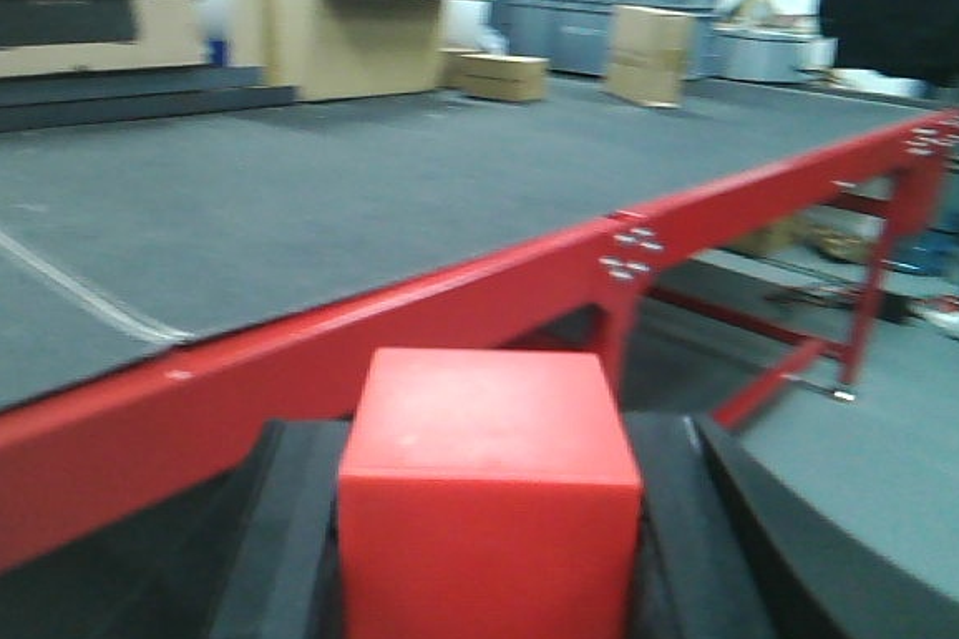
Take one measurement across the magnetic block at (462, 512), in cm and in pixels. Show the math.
Physical span ~ 3.4 cm
Endpoints: (337, 512), (639, 512)
Apparent span = 639 - 337 = 302 px
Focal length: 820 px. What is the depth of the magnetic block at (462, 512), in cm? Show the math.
Depth = focal length * physical span / apparent span = 820 * 3.4 / 302 = 9.2 cm
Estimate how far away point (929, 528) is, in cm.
177.2
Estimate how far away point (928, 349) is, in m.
2.633
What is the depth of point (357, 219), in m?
1.007
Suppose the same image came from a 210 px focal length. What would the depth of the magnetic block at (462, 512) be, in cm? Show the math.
Depth = focal length * physical span / apparent span = 210 * 3.4 / 302 = 2.4 cm
